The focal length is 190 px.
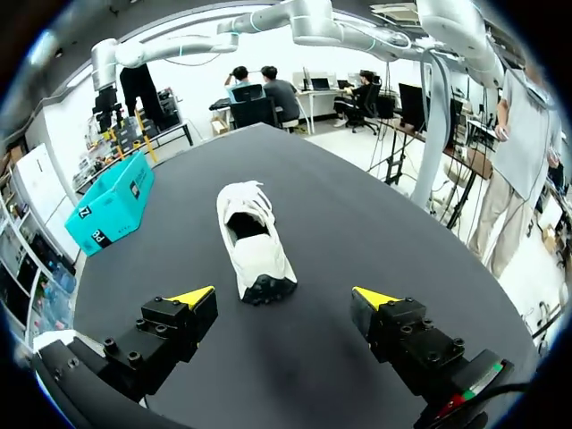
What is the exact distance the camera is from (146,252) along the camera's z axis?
37.5 cm

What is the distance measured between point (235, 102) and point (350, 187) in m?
1.645

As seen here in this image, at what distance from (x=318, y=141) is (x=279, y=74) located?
61.00 inches

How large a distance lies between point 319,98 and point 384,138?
5.400 ft

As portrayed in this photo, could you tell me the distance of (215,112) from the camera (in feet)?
8.508

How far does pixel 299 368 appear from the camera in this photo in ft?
0.617

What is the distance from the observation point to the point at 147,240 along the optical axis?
0.406 metres

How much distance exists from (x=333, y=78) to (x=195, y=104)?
2.671 m

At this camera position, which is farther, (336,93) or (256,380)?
(336,93)

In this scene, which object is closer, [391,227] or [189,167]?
[391,227]

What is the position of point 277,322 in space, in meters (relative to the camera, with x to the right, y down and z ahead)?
(-0.010, 0.148, 0.243)

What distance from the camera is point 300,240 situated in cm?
35.1

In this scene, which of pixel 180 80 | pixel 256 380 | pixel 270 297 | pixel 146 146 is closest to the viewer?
pixel 256 380

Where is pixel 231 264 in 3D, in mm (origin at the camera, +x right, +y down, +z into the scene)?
(-96, 83, 330)

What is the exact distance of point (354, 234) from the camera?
13.56 inches

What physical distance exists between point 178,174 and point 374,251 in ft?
2.458

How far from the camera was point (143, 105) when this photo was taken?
4.703 ft

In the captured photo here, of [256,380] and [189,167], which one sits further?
[189,167]

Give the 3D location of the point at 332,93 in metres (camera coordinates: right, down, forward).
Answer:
(0.860, -2.266, 2.784)

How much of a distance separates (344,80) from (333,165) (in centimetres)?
347.5

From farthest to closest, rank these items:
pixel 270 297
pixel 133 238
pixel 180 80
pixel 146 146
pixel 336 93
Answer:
pixel 336 93 > pixel 146 146 > pixel 180 80 > pixel 133 238 > pixel 270 297

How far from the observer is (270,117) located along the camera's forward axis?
1720mm

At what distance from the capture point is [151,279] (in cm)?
31.5
